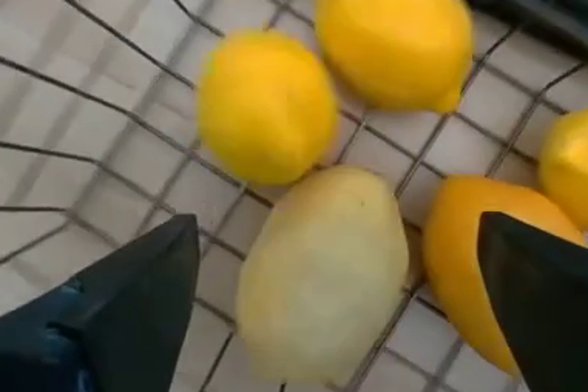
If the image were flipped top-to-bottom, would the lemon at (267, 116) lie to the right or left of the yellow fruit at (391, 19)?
left
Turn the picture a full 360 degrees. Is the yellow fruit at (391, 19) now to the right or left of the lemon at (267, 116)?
right
